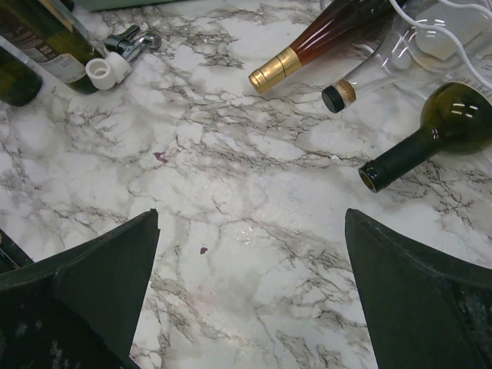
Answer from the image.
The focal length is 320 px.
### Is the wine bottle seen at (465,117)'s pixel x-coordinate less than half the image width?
no

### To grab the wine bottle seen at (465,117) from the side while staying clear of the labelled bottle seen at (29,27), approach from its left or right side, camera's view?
right

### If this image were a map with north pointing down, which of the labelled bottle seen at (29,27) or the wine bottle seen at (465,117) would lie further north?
the wine bottle

